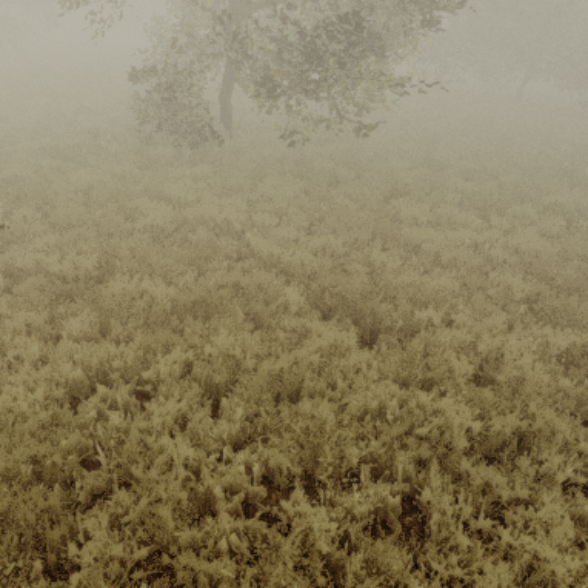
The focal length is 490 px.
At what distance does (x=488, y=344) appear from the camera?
6.37m

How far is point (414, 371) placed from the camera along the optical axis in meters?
5.63

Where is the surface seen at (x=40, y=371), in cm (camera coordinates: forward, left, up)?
(464, 252, -77)

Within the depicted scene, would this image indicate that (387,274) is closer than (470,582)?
No

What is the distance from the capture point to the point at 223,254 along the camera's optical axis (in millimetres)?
7853

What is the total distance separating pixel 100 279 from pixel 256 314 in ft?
8.07

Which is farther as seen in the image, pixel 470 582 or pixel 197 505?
pixel 197 505

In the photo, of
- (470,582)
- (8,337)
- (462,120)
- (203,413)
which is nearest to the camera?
(470,582)

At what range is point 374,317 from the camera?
674 centimetres

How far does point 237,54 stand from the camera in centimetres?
1212

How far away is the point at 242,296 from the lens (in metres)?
7.11

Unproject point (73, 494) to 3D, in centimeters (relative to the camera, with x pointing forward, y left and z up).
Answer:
(396, 186, -168)

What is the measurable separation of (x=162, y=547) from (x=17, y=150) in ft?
38.8

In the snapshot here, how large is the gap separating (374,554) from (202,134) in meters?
12.2

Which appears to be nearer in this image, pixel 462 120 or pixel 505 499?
pixel 505 499

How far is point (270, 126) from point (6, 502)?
17.0 m

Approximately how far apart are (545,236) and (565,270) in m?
2.93

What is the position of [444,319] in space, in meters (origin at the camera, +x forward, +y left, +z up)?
(7.03, -2.02, -0.35)

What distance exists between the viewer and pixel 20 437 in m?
3.93

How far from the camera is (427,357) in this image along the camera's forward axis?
18.5 ft

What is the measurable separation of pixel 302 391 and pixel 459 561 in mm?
2101

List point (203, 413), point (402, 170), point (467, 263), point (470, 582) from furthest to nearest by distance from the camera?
point (402, 170) → point (467, 263) → point (203, 413) → point (470, 582)

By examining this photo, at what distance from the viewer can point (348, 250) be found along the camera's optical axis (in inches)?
345
